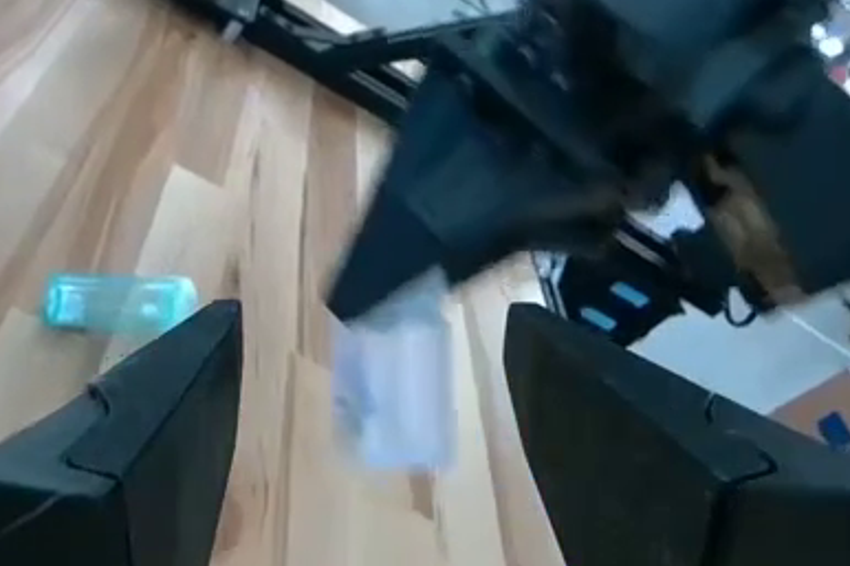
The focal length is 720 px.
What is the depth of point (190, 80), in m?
0.501
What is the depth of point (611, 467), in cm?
7.7
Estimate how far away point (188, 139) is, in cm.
45.1
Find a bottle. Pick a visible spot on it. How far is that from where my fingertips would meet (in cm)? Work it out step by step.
Where the fingertips would meet: at (387, 337), depth ≈ 11.0 cm
Bottle: at (137, 307), depth ≈ 31.7 cm
Forward = object depth - fingertip depth = 31.7 - 11.0 = 20.7 cm
Right of the fingertips ≈ -9.2 cm
Down from the fingertips ≈ 2.3 cm
Straight-line distance = √(forward² + right² + down²) = √(20.7² + (-9.2)² + 2.3²) = 22.8 cm
